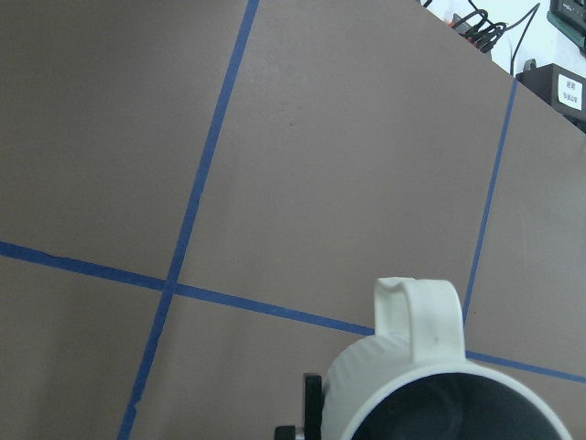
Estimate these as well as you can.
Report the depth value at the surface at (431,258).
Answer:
53.9 cm.
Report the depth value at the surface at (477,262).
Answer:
58.4 cm.
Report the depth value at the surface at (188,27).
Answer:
38.1 cm.
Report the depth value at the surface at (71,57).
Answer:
33.5 cm.
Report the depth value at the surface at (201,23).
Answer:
38.7 cm.
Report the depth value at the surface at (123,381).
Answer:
35.8 cm.
